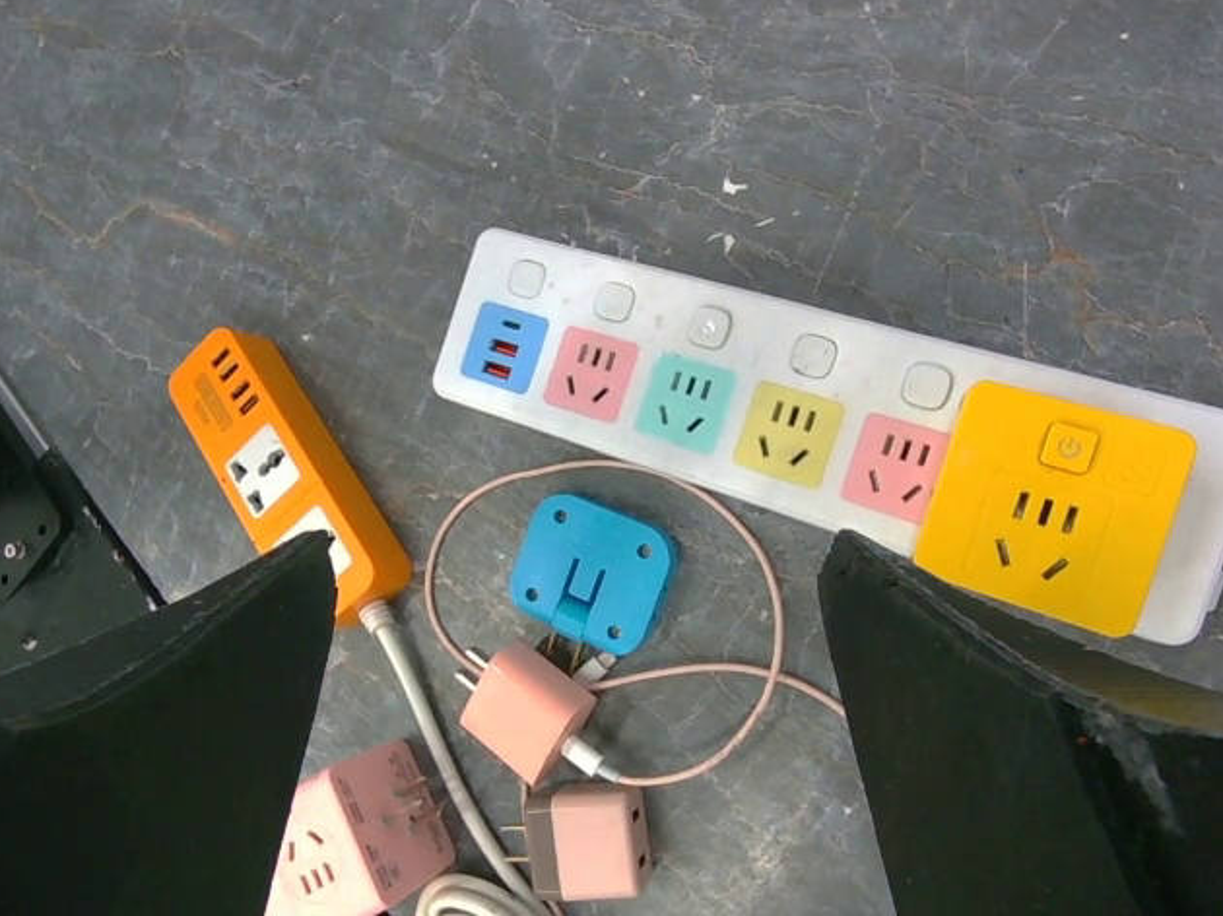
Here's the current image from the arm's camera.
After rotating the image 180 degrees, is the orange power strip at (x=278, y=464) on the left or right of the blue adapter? Right
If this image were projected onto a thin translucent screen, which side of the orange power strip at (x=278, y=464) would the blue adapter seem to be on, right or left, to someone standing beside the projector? Right
